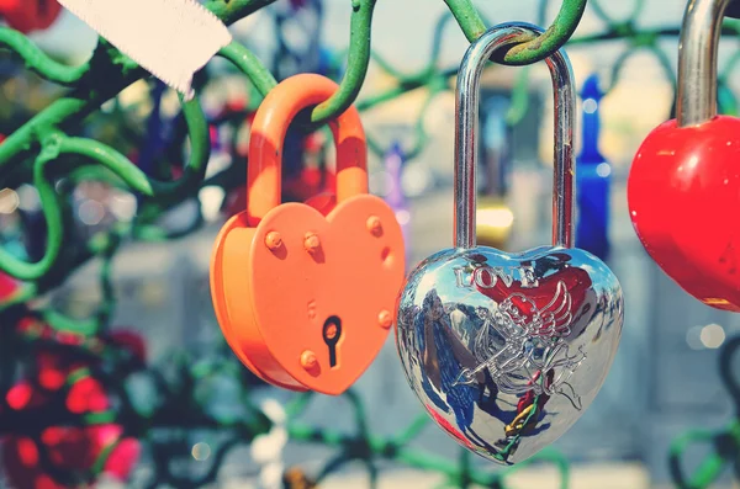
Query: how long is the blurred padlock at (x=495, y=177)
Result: 2.9 in.
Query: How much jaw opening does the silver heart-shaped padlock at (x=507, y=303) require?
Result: 2.0 in.
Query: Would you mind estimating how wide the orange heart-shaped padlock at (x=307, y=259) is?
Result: 1.9 in.
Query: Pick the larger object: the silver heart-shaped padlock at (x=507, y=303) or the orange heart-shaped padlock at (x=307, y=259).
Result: The silver heart-shaped padlock.
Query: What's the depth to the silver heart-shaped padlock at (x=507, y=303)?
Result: 11.9 in.
